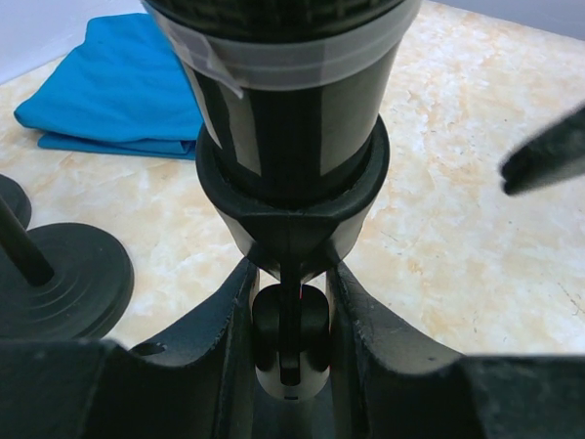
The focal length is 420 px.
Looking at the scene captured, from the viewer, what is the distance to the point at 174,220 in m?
0.353

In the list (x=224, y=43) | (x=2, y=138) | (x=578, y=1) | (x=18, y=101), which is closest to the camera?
(x=224, y=43)

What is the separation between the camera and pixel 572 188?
39.3 cm

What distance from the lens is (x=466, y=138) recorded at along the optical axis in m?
0.440

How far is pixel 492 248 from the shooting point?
343 mm

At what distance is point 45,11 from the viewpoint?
526 millimetres

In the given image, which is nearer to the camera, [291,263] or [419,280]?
[291,263]

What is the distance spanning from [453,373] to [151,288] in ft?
0.966

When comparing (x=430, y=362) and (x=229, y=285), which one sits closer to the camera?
(x=430, y=362)

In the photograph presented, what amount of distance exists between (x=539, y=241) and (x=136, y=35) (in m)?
0.499

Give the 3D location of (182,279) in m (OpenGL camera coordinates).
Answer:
(-0.082, -0.044, -0.314)

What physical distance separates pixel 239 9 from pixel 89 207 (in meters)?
0.351

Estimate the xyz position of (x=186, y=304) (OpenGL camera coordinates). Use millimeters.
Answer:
(-76, -60, -300)

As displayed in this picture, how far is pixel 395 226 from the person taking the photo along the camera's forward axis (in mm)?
356

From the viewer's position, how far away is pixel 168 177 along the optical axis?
38.7 cm

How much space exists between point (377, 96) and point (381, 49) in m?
0.014

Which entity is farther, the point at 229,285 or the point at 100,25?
the point at 100,25

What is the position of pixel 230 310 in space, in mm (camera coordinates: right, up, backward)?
(-14, -21, -97)

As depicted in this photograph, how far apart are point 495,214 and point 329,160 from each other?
1.099 ft

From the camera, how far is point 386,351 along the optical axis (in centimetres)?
7.6

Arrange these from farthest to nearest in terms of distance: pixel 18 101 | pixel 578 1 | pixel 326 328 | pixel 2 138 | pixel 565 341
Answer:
pixel 578 1, pixel 18 101, pixel 2 138, pixel 565 341, pixel 326 328

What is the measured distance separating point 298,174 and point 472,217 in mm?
324

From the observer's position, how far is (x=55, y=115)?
400mm
